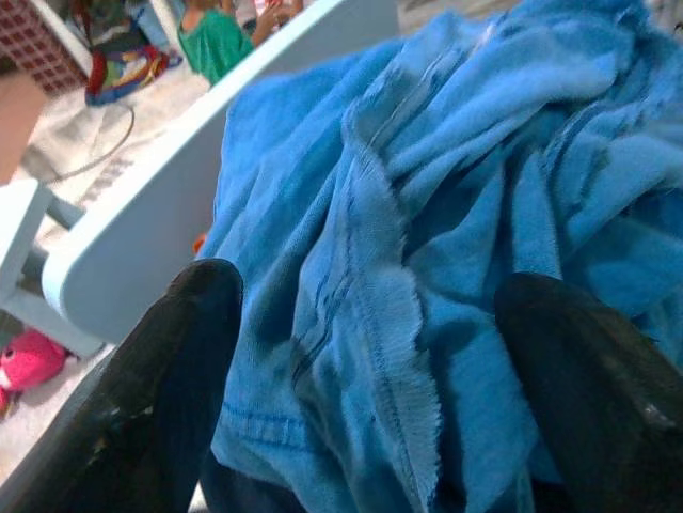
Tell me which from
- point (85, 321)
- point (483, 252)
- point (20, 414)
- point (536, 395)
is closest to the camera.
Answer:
point (536, 395)

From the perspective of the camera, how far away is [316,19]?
1.061 feet

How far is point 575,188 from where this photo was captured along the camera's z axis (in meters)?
0.114

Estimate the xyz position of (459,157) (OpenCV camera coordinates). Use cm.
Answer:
(3.0, -2.6, 11.3)

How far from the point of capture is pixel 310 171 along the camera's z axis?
14.2cm

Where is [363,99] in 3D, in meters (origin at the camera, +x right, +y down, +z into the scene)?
(0.005, -0.045, 0.125)

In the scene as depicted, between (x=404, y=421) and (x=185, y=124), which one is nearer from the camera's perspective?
(x=404, y=421)

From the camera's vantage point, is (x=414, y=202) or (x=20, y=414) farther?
(x=20, y=414)

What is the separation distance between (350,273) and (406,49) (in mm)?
86

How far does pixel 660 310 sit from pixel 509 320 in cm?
5.3

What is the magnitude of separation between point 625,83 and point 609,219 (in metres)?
0.063

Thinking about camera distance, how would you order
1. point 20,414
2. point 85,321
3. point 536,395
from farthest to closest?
point 20,414 > point 85,321 > point 536,395

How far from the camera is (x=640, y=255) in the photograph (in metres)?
0.113

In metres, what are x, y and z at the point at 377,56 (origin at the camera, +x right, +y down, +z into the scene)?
(0.012, -0.075, 0.161)

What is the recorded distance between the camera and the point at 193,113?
0.289 metres

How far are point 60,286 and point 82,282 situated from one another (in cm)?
1.2

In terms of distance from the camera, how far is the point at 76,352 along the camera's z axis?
3.089 ft

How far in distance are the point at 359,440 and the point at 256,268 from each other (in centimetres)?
6.7

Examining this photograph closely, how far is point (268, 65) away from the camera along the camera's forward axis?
0.302 meters

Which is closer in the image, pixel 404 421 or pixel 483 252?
pixel 404 421

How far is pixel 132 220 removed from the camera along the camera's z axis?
25.9cm

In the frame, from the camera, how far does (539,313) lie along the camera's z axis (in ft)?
0.273
